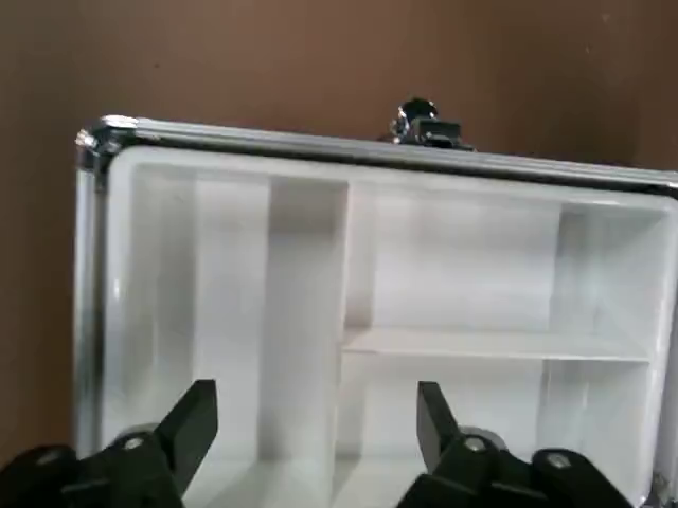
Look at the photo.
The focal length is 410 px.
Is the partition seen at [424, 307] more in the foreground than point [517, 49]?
yep
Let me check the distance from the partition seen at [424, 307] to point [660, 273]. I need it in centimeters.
10.4
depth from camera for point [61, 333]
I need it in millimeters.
251
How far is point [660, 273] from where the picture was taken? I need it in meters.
0.180
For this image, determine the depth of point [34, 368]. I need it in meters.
0.251
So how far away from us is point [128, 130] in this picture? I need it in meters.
0.138
